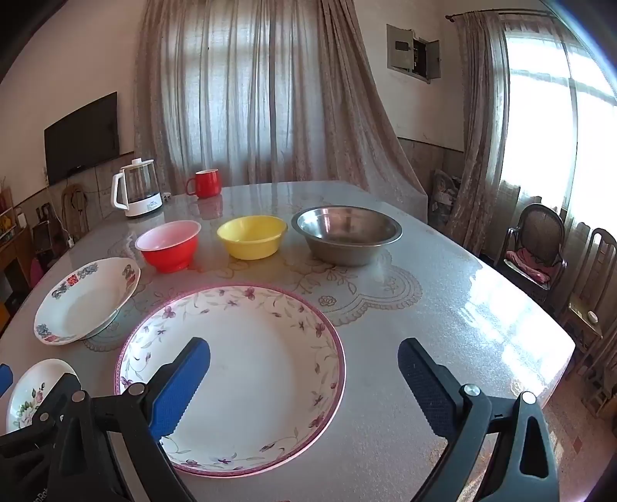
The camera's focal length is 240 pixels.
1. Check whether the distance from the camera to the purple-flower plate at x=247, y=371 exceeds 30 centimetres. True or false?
false
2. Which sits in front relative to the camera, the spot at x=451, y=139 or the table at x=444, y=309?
the table at x=444, y=309
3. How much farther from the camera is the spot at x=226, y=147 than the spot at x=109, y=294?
134 centimetres
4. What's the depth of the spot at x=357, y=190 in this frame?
80 centimetres
